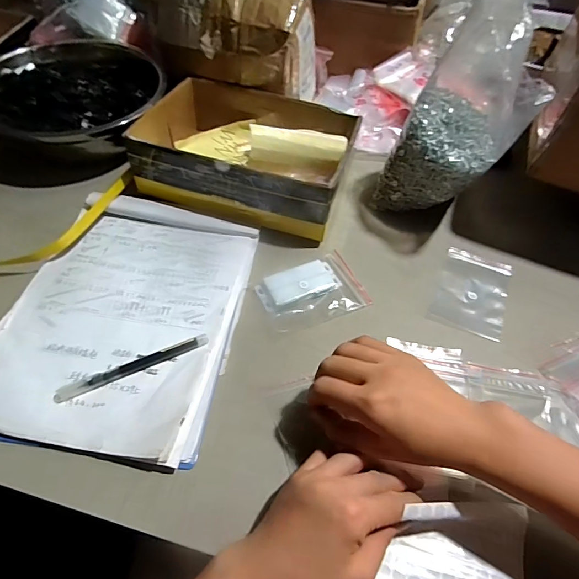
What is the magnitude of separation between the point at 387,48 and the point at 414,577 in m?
0.71

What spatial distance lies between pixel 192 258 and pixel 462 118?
341 mm

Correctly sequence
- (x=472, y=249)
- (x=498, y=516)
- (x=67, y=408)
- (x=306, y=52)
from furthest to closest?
(x=306, y=52), (x=472, y=249), (x=67, y=408), (x=498, y=516)

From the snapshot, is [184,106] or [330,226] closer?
[330,226]

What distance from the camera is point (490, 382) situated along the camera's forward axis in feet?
1.27

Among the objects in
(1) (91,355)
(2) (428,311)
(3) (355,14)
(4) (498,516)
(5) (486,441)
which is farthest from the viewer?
(3) (355,14)

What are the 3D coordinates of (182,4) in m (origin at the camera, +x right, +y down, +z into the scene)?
(-0.129, -0.339, 0.537)

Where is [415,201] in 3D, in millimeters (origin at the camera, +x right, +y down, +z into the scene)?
(159, -106, 522)

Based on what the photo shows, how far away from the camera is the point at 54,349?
1.249 ft

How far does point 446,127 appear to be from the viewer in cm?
47.0

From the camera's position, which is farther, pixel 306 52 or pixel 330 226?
pixel 306 52

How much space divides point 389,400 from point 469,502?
13.2 centimetres

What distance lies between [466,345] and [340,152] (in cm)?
26.2

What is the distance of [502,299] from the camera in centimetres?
46.0

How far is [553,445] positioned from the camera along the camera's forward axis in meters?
0.26

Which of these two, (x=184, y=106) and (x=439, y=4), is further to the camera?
(x=439, y=4)

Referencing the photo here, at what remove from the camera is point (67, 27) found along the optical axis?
2.106ft

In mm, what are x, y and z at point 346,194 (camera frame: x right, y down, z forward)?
(78, -126, 570)

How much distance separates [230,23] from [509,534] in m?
0.62

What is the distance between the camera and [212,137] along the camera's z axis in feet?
1.90

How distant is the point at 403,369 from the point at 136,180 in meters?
0.40

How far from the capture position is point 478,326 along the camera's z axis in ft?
1.43

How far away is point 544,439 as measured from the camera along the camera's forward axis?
26.5 cm
